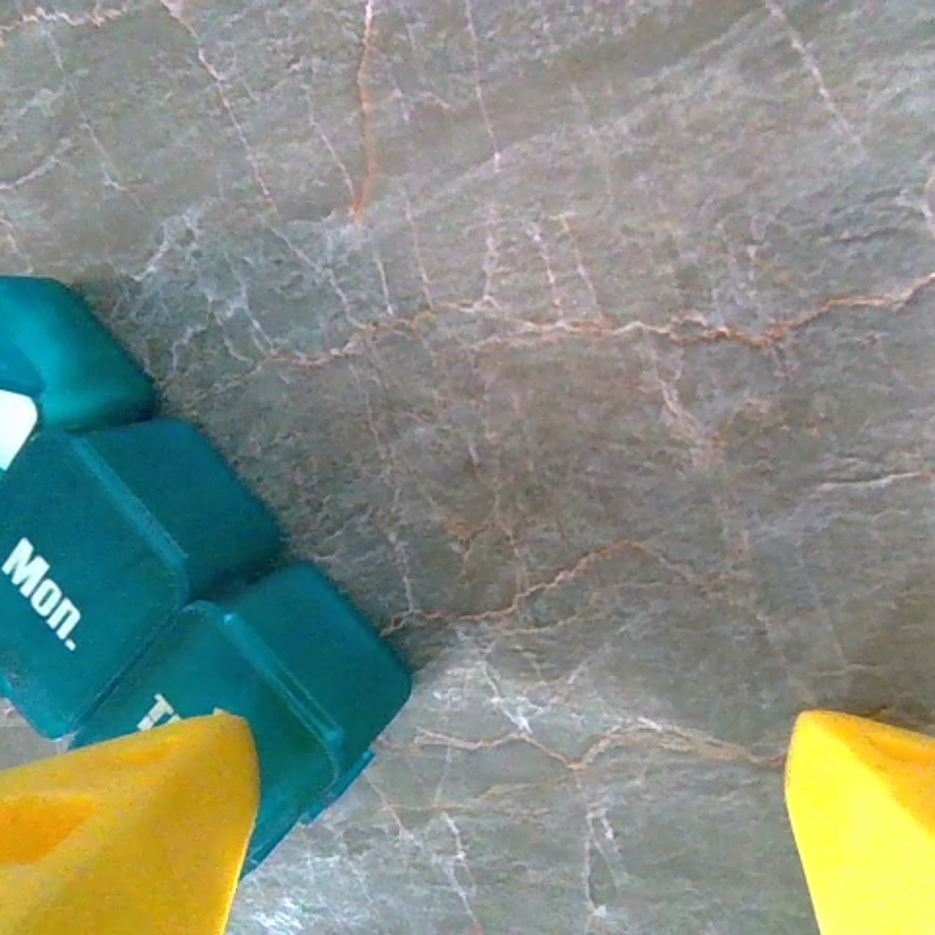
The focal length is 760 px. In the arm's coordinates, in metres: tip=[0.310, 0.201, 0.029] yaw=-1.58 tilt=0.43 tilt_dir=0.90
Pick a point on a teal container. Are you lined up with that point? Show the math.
Teal container: at (110, 526)
Going straight down, the gripper lands at: (551, 699)
Offset right in the picture ≈ -0.050 m
Offset up in the picture ≈ 0.027 m
Picture right, in the arm's axes = (cos(yaw), sin(yaw)) = (cos(-1.58), sin(-1.58)) = (-0.009, -1.000)
Picture up, in the arm's axes = (-sin(yaw), cos(yaw)) = (1.000, -0.009)
Move = offset right × picture right + offset up × picture up = -0.050 × (-0.009, -1.000) + 0.027 × (1.000, -0.009) = (0.027, 0.050) m
New position = tip + move = (0.310, 0.201) + (0.027, 0.050) = (0.337, 0.251) m
Length of the move = √(0.027² + 0.050²) = 0.057 m
Lined up (within 0.02 m)? 0.057 ≥ 0.02, so no
